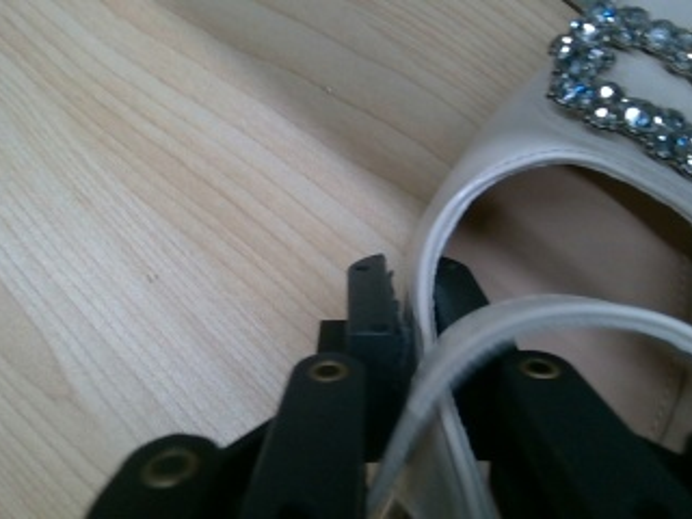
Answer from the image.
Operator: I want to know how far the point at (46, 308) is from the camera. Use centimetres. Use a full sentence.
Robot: Looking through the camera, the point at (46, 308) is about 13.4 centimetres away.
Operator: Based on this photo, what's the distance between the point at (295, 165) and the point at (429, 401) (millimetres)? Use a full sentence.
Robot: The estimated distance from the point at (429, 401) to the point at (295, 165) is 87 millimetres.
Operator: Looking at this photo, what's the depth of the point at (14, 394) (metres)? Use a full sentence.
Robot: The estimated depth of the point at (14, 394) from the camera is 0.130 metres.
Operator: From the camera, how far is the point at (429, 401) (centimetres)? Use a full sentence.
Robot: The point at (429, 401) is at a depth of 7.3 centimetres.
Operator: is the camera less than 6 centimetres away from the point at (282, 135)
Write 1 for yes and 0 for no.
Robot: 0
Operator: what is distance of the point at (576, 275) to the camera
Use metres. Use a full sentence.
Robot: The point at (576, 275) has a depth from the camera of 0.130 metres.
